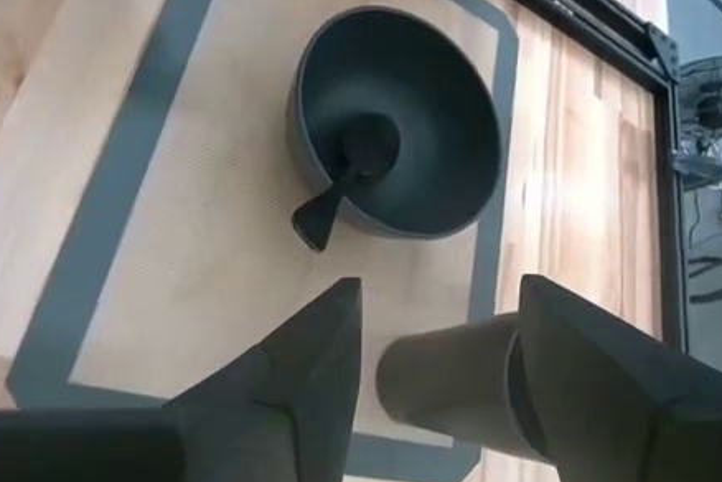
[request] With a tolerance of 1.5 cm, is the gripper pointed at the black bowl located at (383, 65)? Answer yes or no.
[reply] no
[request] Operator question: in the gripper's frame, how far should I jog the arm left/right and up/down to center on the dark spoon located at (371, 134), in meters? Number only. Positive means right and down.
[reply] (-0.027, 0.028)
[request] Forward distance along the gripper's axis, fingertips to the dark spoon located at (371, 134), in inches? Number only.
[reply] 10.7
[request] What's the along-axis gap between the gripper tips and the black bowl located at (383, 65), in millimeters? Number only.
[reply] 289
